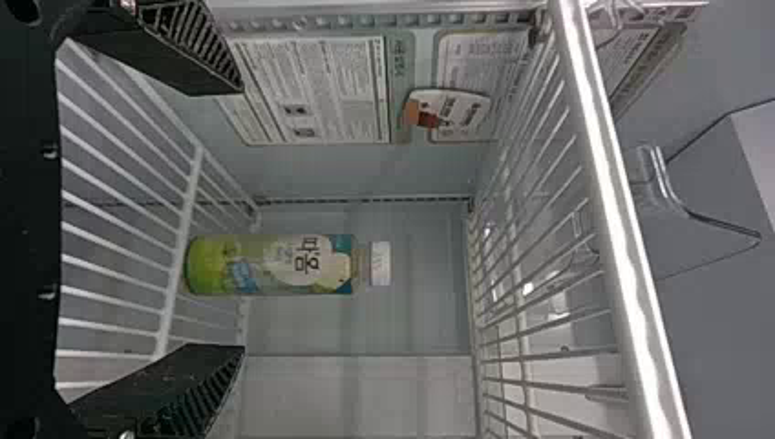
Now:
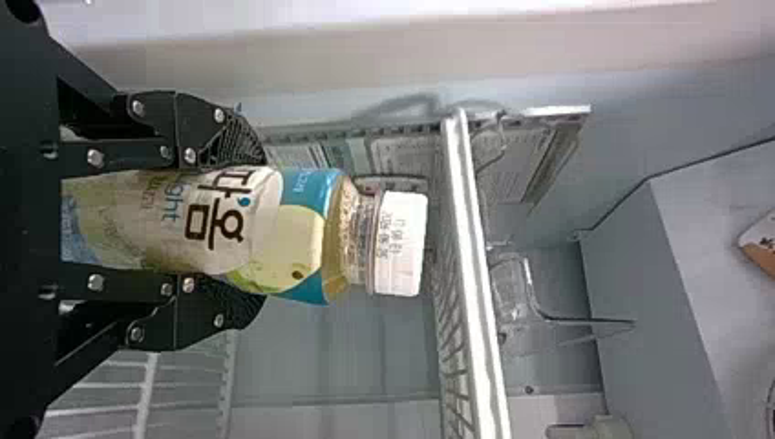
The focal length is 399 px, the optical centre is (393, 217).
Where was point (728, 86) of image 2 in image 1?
out of view
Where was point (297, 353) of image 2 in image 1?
[317, 303]
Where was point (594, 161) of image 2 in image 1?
[679, 86]
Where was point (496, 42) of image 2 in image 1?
out of view
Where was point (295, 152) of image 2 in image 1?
[352, 47]
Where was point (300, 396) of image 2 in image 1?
[321, 347]
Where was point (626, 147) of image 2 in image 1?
[722, 65]
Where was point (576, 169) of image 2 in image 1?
[655, 95]
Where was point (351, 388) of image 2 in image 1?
[376, 341]
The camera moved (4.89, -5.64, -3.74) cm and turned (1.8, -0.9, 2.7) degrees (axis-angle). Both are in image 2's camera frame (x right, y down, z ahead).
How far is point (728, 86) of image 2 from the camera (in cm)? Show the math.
Match in image 1: out of view, so can't triangulate
Depth ≈ 26.4 cm
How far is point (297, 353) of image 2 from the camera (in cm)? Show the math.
Match in image 1: (317, 303)
Lens distortion: small
Corrected for the turn = (317, 303) rotated by (-1.8, 0.9, -2.7) degrees = (327, 319)
Shift in y = 319 − 353 = -34 px
Pixels from centre = 319 − 217 = 102 px
Depth = (focal length × move down − pixels from centre × move ahead) / shift = (399 × (-5.64) − 102 × (-3.74)) / (-34) = (-2250.36 − (-381.48)) / (-34) = -1868.88 / (-34) = 55.0 cm
